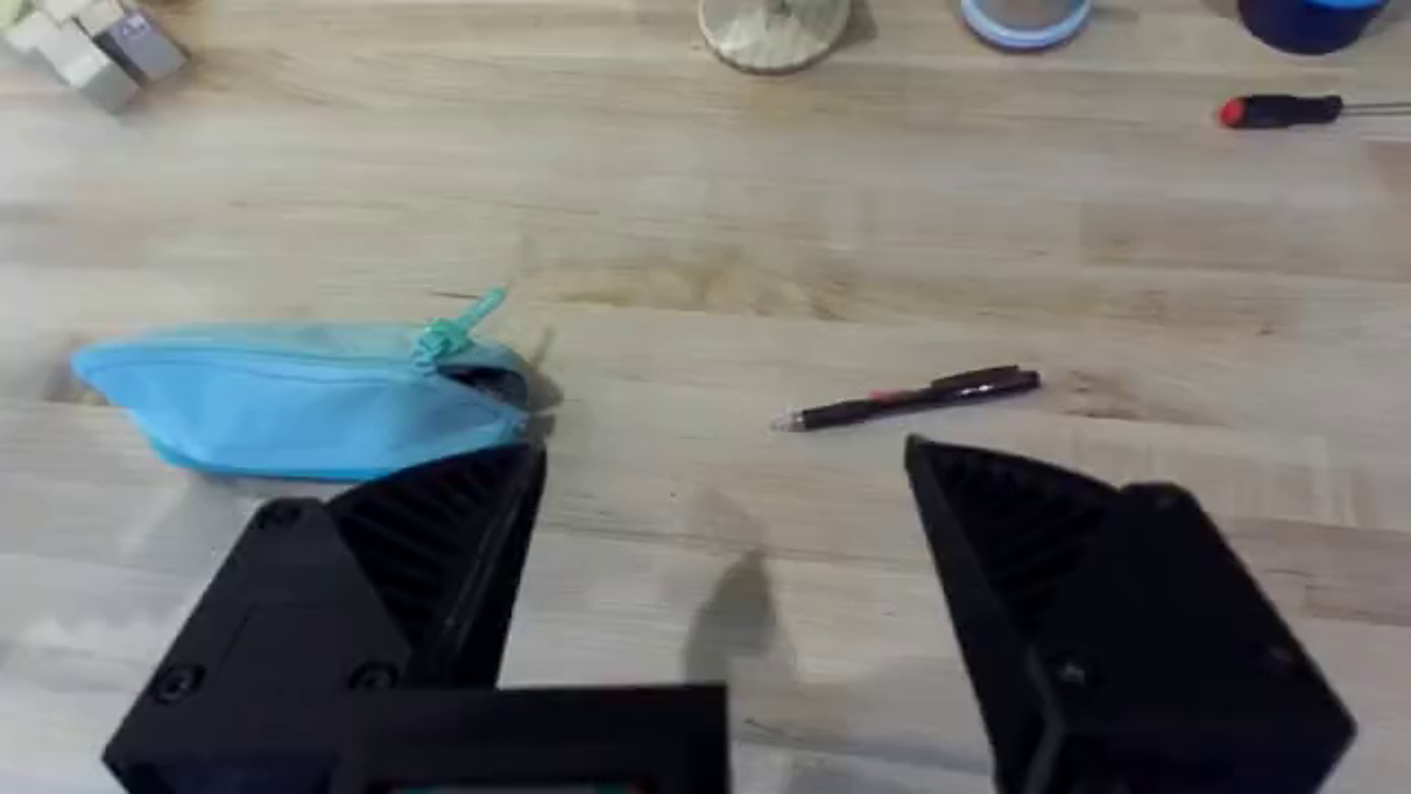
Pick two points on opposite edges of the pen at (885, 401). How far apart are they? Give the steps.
True size ≈ 14.2 cm
Opposite edges: (776, 421), (1038, 374)
Size in pixels = √((1038 - 776)² + (421 - 374)²) = 266 px
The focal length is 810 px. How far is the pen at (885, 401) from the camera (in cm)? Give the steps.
Depth = focal length × true size / size in pixels = 810 × 14.2 / 266 = 43.2 cm
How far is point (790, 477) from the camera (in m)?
0.43
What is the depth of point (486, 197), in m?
0.52
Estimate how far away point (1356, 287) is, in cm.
43.5
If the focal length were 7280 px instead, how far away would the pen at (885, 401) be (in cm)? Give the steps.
Depth = focal length × true size / size in pixels = 7280 × 14.2 / 266 = 388.6 cm
